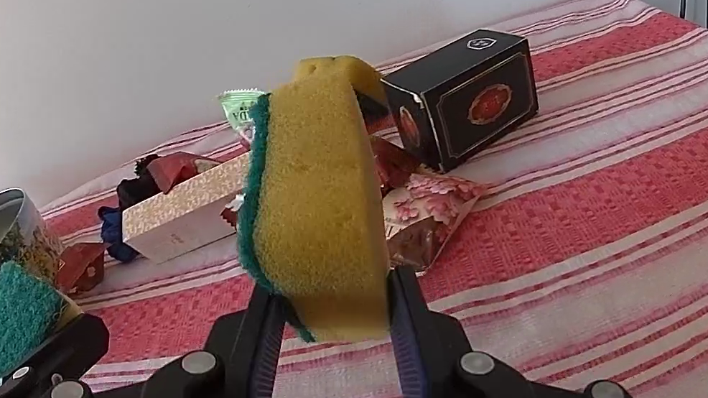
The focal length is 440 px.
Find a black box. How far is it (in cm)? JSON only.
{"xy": [457, 99], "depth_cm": 24.6}
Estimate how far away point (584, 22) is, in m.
0.38
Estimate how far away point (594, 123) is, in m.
0.25
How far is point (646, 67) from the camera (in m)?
0.28
